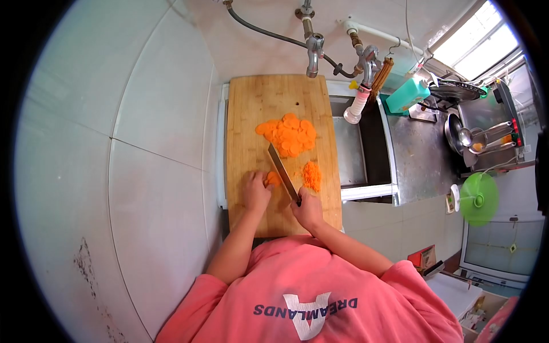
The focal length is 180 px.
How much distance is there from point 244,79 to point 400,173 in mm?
711

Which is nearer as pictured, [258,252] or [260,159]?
[258,252]

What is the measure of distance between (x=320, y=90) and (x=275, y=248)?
545 millimetres

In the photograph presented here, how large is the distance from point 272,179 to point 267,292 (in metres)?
0.350

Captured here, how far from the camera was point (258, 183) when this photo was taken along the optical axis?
1.510 feet

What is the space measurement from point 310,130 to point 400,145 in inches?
16.18

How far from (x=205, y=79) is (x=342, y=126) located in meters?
0.673

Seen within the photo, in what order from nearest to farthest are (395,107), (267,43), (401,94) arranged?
(267,43) < (401,94) < (395,107)

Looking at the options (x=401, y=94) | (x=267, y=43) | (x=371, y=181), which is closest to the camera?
(x=267, y=43)

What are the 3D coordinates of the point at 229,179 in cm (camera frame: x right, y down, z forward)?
(-16.8, 2.4, 53.5)

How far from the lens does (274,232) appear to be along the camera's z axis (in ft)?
1.717

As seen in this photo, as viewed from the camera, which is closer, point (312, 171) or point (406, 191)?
point (312, 171)

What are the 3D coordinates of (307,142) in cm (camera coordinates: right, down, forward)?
(7.9, -9.1, 55.2)

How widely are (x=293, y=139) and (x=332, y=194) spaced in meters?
0.213

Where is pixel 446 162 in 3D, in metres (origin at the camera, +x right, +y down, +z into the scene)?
(0.896, -0.052, 0.643)

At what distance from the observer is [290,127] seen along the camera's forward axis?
533mm

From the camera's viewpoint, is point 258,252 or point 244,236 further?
point 258,252

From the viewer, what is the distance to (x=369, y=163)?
0.765 metres

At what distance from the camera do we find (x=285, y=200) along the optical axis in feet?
1.760

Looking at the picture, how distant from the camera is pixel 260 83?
579mm

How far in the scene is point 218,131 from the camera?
0.562m

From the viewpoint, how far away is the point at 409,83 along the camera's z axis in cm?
45.8

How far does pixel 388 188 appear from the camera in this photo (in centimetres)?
58.7
